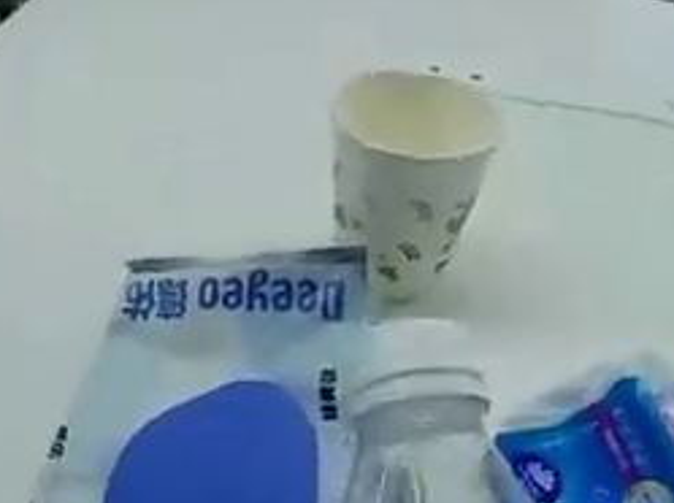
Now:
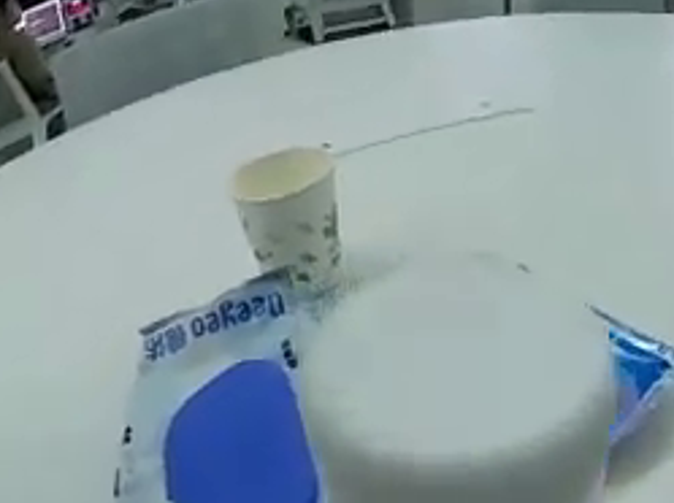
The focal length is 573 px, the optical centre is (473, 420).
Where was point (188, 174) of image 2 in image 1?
[298, 44]
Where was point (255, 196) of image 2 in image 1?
[368, 136]
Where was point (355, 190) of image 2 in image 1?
[495, 155]
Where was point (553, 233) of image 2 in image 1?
out of view
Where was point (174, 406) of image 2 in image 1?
[141, 417]
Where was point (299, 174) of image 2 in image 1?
[439, 133]
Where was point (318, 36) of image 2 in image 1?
out of view
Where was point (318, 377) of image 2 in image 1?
moved
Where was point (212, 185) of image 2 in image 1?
[321, 70]
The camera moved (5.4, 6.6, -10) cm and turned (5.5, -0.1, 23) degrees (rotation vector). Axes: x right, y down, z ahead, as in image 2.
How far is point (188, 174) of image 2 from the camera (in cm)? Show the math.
Same point in image 1: (298, 44)
Lens distortion: too large to triangulate
Estimated depth ≈ 50.5 cm
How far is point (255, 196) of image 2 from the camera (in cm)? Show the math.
Same point in image 1: (368, 136)
Lens distortion: too large to triangulate
Estimated depth ≈ 29.4 cm
